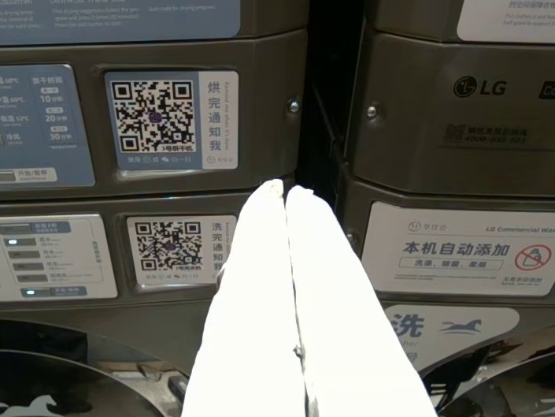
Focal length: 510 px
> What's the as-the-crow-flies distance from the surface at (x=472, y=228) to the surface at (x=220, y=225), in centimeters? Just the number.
23.3
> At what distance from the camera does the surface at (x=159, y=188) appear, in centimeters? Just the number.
44.1
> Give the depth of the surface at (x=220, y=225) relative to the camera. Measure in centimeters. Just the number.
47.9
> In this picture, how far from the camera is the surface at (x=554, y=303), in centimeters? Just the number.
55.7
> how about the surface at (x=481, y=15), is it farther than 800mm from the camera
No
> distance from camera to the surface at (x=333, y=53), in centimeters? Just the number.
45.6
